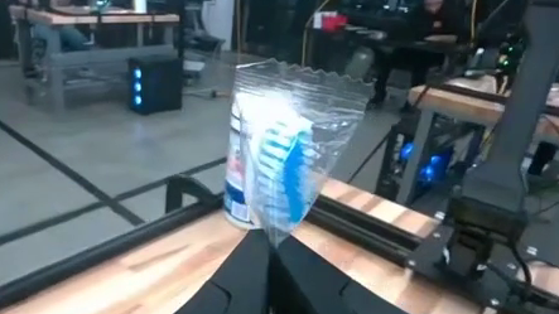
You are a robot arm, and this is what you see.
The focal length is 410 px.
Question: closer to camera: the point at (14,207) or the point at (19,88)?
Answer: Going with the point at (14,207).

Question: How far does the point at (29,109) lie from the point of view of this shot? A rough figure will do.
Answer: Depth: 3.6 meters.

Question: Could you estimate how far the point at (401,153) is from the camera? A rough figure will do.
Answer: I'd say 2.5 meters.

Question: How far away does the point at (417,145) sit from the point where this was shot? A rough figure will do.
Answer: I'd estimate 1.9 meters.

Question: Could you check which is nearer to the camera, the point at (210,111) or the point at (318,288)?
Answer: Closer: the point at (318,288)

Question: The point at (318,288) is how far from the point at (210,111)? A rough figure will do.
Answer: Around 4.1 meters, point to point.

